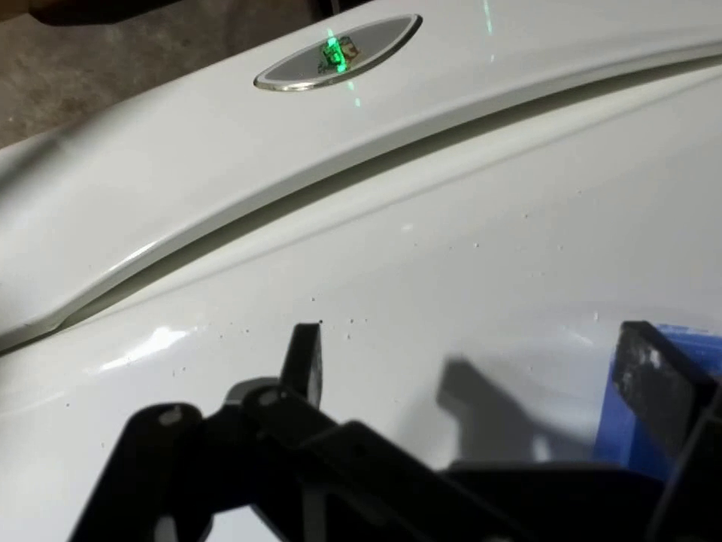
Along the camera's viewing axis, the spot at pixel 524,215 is 23.6 cm out.
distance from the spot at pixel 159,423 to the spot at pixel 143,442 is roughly 0.5 cm
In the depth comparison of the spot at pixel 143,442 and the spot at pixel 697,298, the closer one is the spot at pixel 143,442.
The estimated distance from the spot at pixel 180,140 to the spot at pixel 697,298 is 25.5 cm.
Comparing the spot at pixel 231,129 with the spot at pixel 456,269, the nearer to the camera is the spot at pixel 456,269.
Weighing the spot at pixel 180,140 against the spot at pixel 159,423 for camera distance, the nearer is the spot at pixel 159,423.
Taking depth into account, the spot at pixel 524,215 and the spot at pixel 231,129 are 15.4 cm apart.
